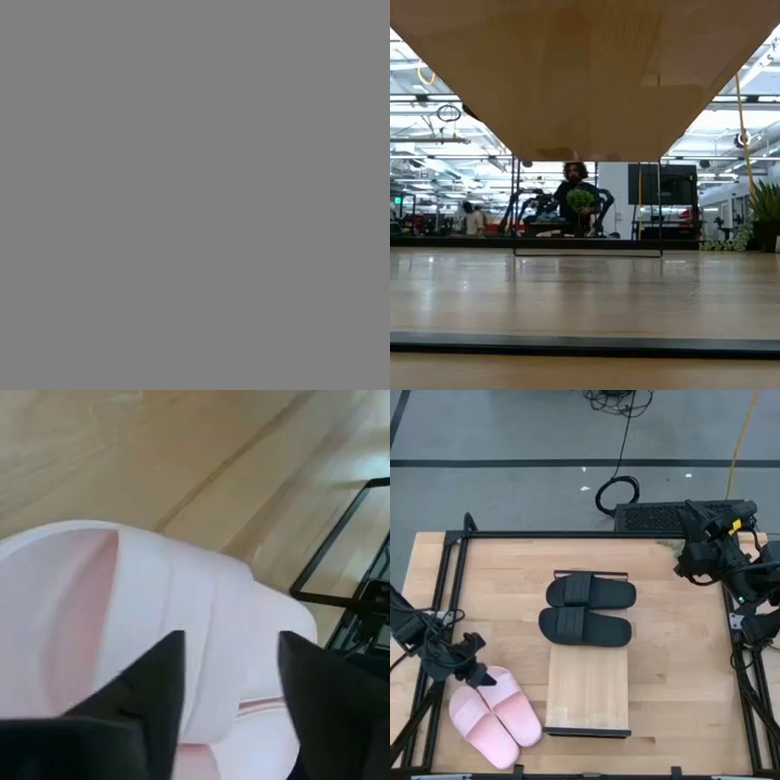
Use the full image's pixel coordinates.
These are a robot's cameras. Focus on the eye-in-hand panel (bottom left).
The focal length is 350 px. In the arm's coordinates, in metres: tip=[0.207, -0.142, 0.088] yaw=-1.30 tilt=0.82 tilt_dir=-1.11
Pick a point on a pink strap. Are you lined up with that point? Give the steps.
Pink strap: pixel (202, 608)
Going straight down, the gripper lands at: (143, 617)
Offset right in the picture ≈ 0.028 m
Offset up in the picture ≈ 0.000 m
Picture right, in the arm's axes = (cos(yaw), sin(yaw)) = (cos(-1.30), sin(-1.30)) = (0.267, -0.964)
Picture up, in the arm's axes = (-sin(yaw), cos(yaw)) = (0.964, 0.267)
Move = offset right × picture right + offset up × picture up = 0.028 × (0.267, -0.964) + 0.000 × (0.964, 0.267) = (0.007, -0.027) m
Target = tip + move = (0.207, -0.142) + (0.007, -0.027) = (0.214, -0.169) m
Length of the move = √(0.007² + (-0.027)²) = 0.028 m
Lined up (within 0.02 m)? 0.028 ≥ 0.02, so no
